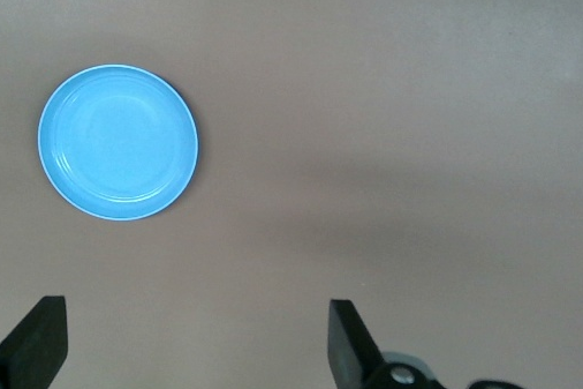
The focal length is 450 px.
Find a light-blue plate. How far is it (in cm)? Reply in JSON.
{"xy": [119, 143], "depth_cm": 56.5}
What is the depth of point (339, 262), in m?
0.608
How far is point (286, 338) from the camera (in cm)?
62.8
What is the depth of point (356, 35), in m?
0.556
